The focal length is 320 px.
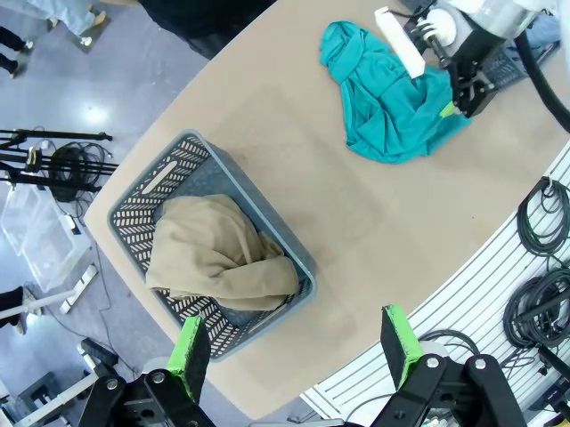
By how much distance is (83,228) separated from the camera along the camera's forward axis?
1.680 m

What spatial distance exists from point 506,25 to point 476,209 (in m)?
0.354

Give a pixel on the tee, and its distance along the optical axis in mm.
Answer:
(387,98), 475 mm

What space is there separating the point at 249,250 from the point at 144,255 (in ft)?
0.615

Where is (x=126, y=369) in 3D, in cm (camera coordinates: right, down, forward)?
(-99.6, 98.3, 169.3)

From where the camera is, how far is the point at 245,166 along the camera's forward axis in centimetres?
56.7

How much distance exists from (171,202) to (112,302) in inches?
59.46

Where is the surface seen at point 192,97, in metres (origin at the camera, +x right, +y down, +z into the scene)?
(-0.177, -0.226, 0.580)

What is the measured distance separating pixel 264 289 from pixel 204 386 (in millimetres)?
1487

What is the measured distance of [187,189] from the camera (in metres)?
0.585

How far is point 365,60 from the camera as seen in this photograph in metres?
0.480

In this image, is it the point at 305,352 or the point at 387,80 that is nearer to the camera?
the point at 387,80

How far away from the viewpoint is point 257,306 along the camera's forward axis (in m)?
0.468

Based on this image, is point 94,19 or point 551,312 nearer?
point 551,312

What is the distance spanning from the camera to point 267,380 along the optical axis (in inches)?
22.95

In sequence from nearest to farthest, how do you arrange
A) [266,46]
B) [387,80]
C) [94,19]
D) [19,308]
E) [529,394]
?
[387,80], [266,46], [529,394], [19,308], [94,19]

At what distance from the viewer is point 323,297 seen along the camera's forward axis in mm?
552

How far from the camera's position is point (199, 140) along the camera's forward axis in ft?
1.458
